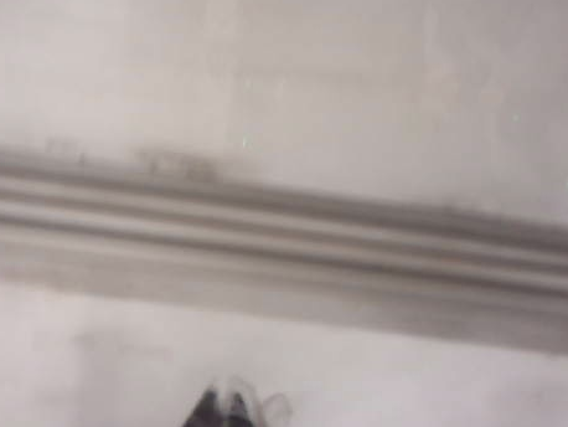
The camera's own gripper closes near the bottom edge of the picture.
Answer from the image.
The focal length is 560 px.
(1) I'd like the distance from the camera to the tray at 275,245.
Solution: 42.9 centimeters
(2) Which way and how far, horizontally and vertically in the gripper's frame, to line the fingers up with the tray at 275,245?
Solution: Right: 0.8 centimeters / down: 17.0 centimeters
